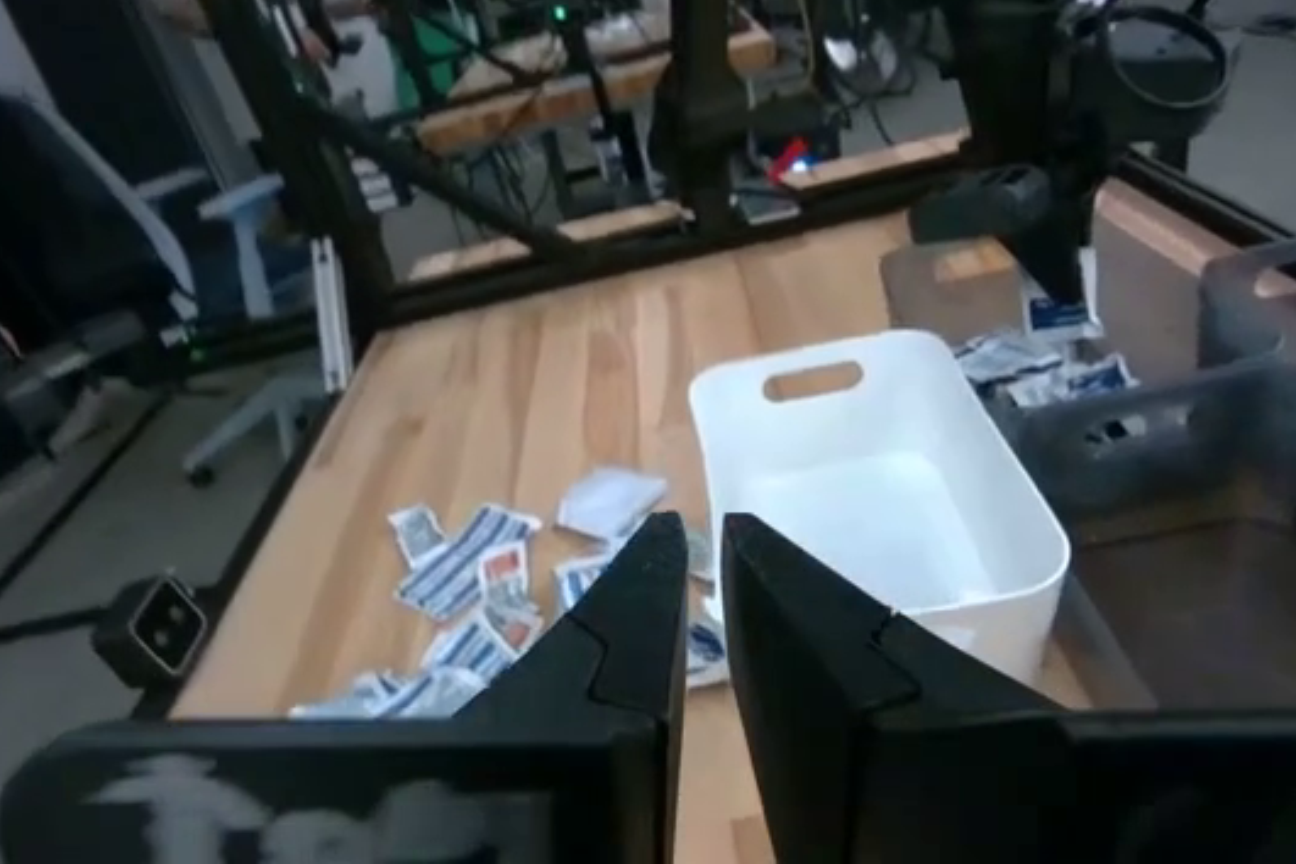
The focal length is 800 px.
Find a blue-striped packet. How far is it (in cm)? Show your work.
Pixel: (496, 525)
Opposite edges: (414, 606), (515, 513)
Size in the image = √((515 − 414)² + (606 − 513)²) = 137 px
Real size ≈ 8.4 cm
Depth = focal length × real size ÷ size in the image = 800 × 8.4 ÷ 137 = 49.1 cm
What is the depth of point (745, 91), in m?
0.707
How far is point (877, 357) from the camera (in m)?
0.442
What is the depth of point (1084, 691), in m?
0.330
